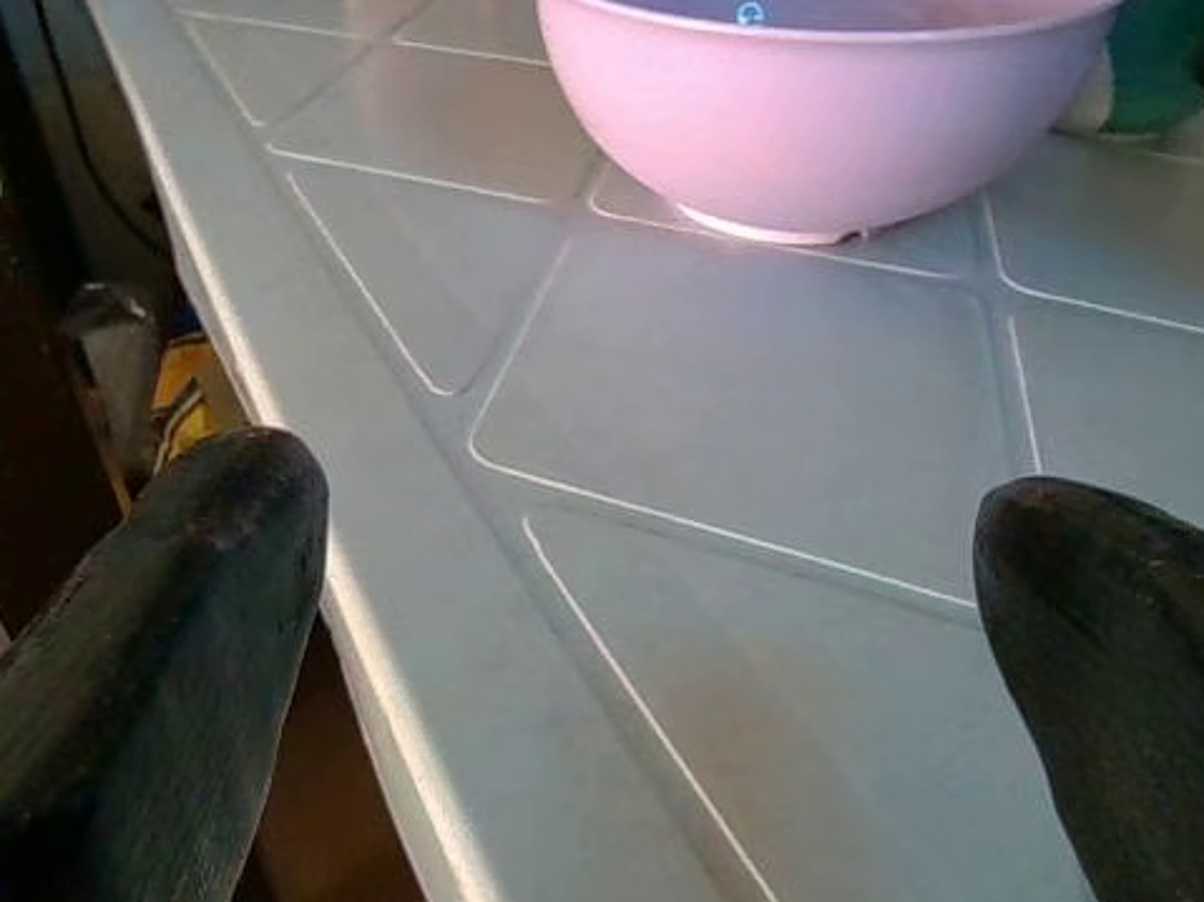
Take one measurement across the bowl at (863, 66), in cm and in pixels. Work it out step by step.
Physical span ≈ 12.5 cm
Edge pixels: (551, 66), (1089, 66)
Span in pixels = 1089 - 551 = 538 px
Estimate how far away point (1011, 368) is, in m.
0.221
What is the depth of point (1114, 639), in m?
0.076
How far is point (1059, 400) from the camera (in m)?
0.211
